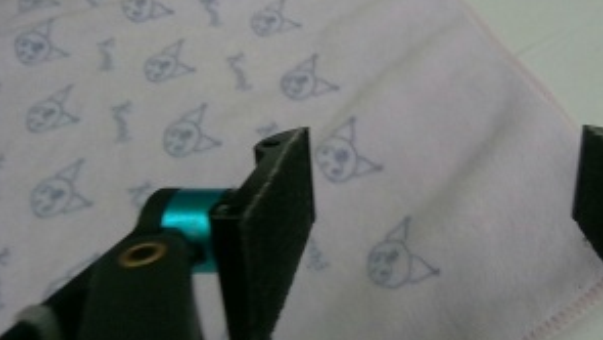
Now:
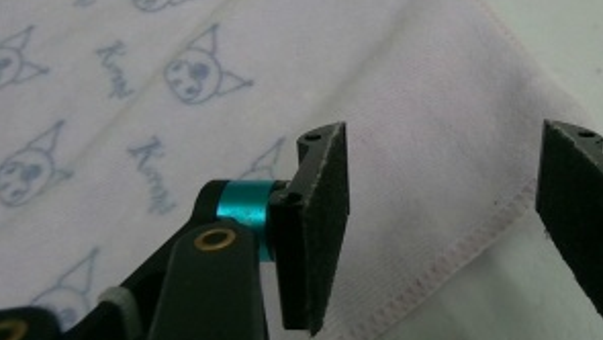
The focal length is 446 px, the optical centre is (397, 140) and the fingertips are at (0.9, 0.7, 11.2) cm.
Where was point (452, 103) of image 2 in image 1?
[542, 199]
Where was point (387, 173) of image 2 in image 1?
[492, 252]
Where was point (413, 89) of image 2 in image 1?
[512, 185]
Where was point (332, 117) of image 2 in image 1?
[447, 204]
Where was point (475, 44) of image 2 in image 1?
[559, 150]
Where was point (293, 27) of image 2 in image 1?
[413, 123]
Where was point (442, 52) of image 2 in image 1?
[534, 156]
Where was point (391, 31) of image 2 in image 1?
[492, 134]
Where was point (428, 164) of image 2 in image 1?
[523, 246]
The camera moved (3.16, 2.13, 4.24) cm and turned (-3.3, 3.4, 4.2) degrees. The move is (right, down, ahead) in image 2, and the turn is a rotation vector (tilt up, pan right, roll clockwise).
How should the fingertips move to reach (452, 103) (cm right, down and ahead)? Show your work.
Match in image 1: (542, 199)
Lens distortion: small
Corrected for the turn = (542, 199) rotated by (3.3, -3.4, -4.2) degrees = (515, 163)
Shift in x = 515 - 452 = 63 px
Pixels from centre = 515 - 397 = 118 px
Depth = (focal length * move right - pixels from centre * move ahead) / shift = (446 * 3.16 - 118 * 4.24) / 63 = (1409.36 - 500.32) / 63 = 909.04 / 63 = 14.4 cm
Right of the camera = (x - centre x) * depth / focal length = (452 - 397) * 14.4 / 446 = 1.8 cm
Down from the camera = (y - centre y) * depth / focal length = (103 - 140) * 14.4 / 446 = -1.2 cm
From the fingertips = (right, down, depth) - fingertips = (1.8, -1.2, 14.4) - (0.9, 0.7, 11.2) = (0.9, -1.9, 3.2) cm
Between the fingers? no
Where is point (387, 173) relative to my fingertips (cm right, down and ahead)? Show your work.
Match in image 1: (492, 252)
Lens distortion: small
Corrected for the turn = (492, 252) rotated by (3.3, -3.4, -4.2) degrees = (470, 218)
Shift in x = 470 - 387 = 83 px
Pixels from centre = 470 - 397 = 73 px
Depth = (focal length * move right - pixels from centre * move ahead) / shift = (446 * 3.16 - 73 * 4.24) / 83 = (1409.36 - 309.52) / 83 = 1099.84 / 83 = 13.3 cm
Right of the camera = (x - centre x) * depth / focal length = (387 - 397) * 13.3 / 446 = -0.3 cm
Down from the camera = (y - centre y) * depth / focal length = (173 - 140) * 13.3 / 446 = 1.0 cm
From the fingertips = (right, down, depth) - fingertips = (-0.3, 1.0, 13.3) - (0.9, 0.7, 11.2) = (-1.2, 0.3, 2.1) cm
Between the fingers? no
